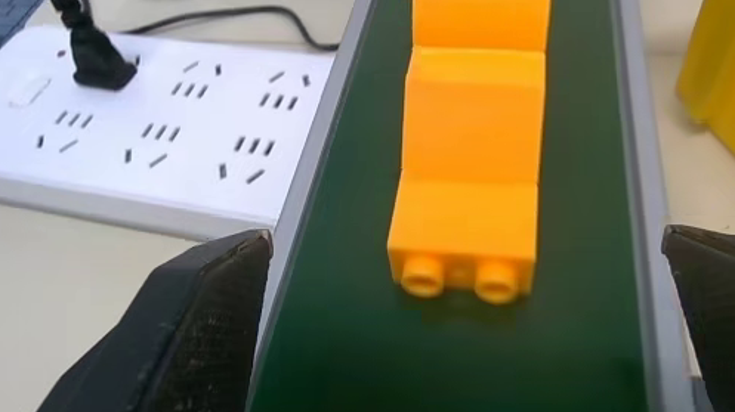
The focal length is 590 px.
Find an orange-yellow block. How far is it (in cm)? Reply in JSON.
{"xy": [476, 104], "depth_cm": 12.3}
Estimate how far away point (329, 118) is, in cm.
16.1
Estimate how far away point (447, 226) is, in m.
0.120
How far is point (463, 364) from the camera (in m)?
0.117
